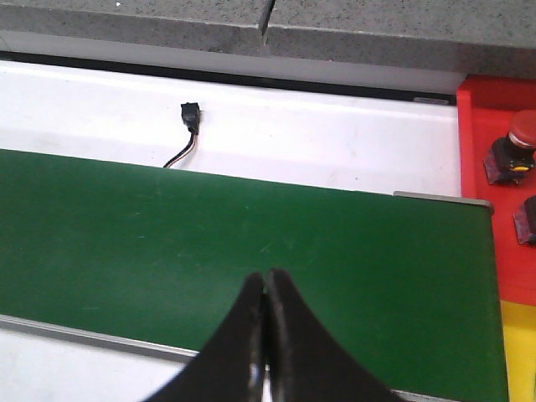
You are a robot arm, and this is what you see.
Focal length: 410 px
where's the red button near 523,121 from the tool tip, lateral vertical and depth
Head 220 mm to the right, 1 mm up and 264 mm forward.
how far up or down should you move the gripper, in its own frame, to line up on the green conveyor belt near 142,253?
In gripper coordinates, the vertical correction needed to align with the green conveyor belt near 142,253 is 92 mm down.
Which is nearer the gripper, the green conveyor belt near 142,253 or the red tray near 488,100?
That would be the green conveyor belt.
